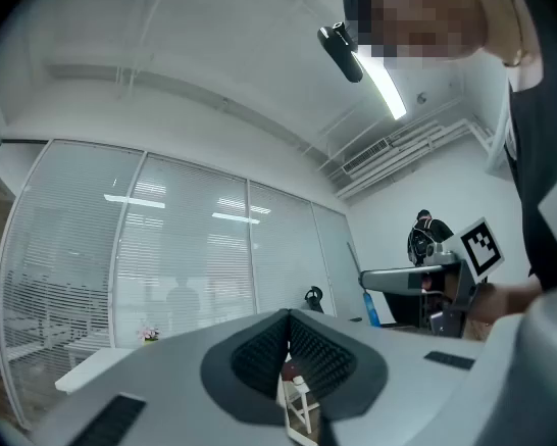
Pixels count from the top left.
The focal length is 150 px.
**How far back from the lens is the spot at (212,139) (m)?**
1.59 meters.

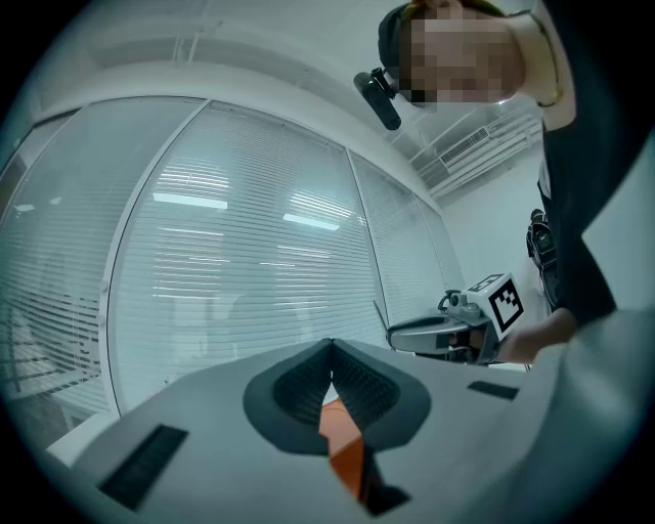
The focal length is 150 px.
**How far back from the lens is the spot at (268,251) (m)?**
0.54 meters.

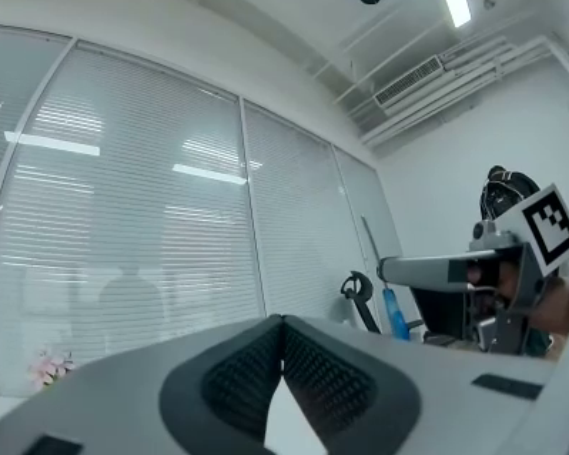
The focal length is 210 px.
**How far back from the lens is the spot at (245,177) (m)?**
1.14 meters.

